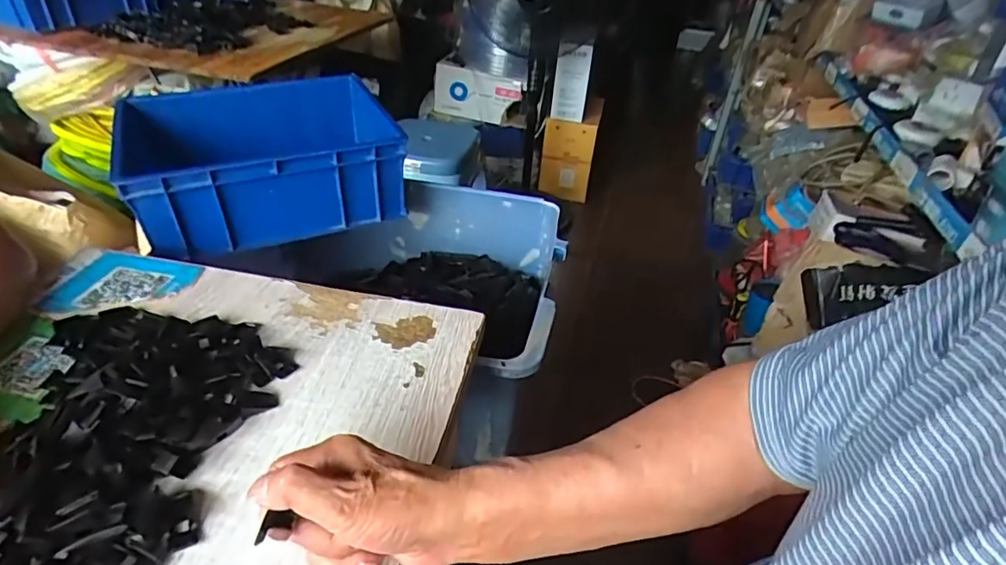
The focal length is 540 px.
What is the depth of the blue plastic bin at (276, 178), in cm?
75.3
